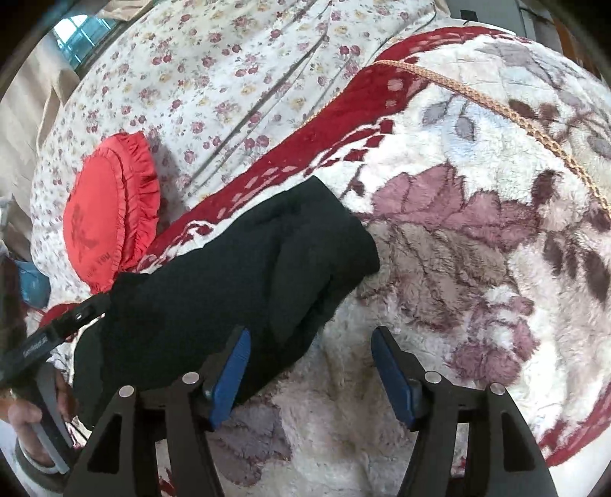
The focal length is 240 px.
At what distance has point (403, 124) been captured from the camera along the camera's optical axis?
0.20 m

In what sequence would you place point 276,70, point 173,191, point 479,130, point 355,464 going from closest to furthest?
point 355,464
point 479,130
point 276,70
point 173,191

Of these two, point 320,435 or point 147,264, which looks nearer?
point 320,435

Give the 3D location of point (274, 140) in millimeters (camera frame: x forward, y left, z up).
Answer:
(388, 61, 244)

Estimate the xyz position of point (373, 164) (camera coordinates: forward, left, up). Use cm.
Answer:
(20.4, -6.4, 10.3)

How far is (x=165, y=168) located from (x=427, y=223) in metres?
0.49

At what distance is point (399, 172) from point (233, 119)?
34.3cm

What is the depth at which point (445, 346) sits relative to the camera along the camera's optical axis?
10.2 cm

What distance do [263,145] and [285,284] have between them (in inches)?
13.80

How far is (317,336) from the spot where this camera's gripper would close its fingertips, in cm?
2.1

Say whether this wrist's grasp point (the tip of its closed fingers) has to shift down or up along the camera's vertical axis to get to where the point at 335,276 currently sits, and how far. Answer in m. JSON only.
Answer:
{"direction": "up", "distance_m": 0.033}

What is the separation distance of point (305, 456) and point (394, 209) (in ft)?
0.59

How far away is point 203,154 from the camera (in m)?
0.39

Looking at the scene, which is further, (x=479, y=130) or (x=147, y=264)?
(x=147, y=264)

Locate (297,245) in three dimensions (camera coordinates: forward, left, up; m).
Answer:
(0.159, 0.007, 0.017)

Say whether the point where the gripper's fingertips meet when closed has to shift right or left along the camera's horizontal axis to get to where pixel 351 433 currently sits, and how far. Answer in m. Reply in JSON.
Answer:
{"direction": "right", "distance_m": 0.024}

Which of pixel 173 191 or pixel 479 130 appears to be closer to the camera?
pixel 479 130

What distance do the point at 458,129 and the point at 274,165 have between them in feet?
0.79

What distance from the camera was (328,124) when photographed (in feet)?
0.93

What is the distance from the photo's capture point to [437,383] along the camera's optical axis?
66 mm

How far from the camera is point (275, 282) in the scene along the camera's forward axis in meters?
0.16

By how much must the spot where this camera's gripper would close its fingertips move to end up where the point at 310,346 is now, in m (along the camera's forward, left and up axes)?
(0.017, -0.001, -0.012)

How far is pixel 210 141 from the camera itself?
37.7 centimetres

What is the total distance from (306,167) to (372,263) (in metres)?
0.18

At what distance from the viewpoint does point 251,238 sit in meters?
0.18

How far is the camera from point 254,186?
0.29 m

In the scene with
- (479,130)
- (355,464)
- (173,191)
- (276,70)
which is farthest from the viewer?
(173,191)
